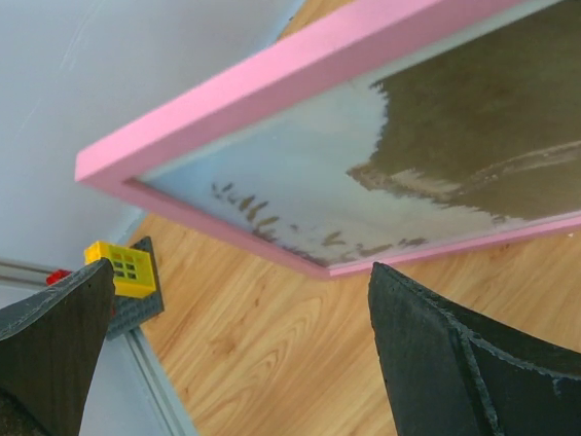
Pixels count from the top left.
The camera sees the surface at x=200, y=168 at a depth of 0.25 meters.
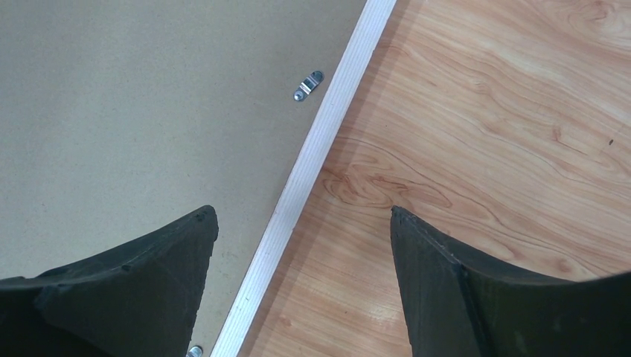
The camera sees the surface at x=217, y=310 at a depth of 0.22 meters.
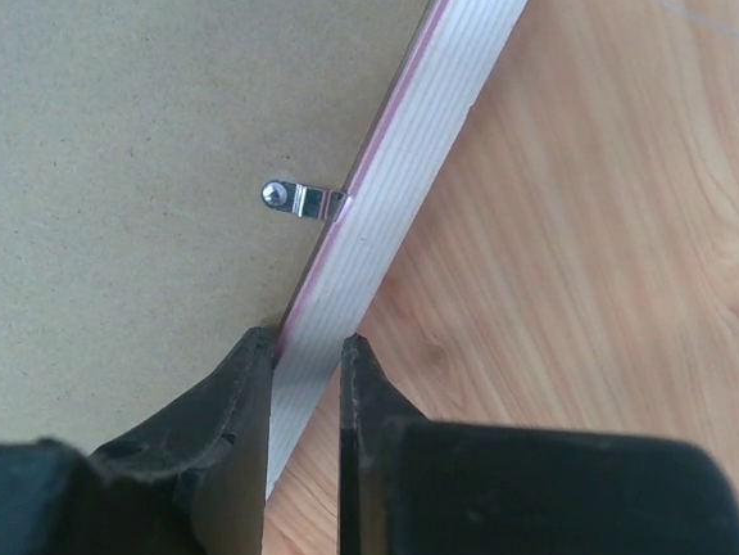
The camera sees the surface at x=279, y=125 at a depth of 0.14 meters.
